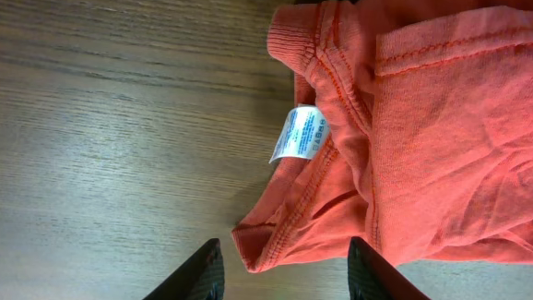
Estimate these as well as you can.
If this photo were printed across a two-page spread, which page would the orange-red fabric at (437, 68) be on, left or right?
right
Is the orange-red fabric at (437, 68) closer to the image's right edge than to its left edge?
yes
